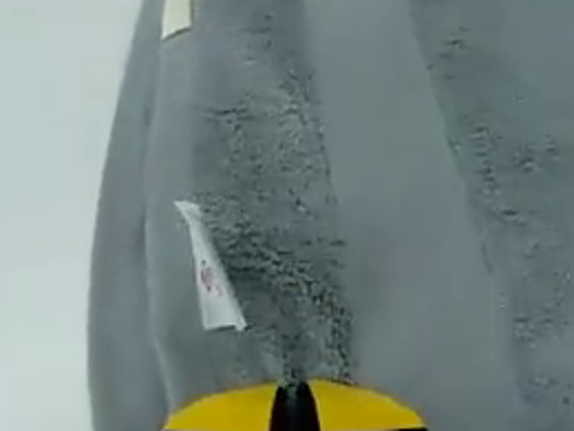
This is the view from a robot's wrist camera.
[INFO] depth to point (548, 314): 4.3 in
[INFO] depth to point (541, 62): 5.0 in
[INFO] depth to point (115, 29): 7.5 in
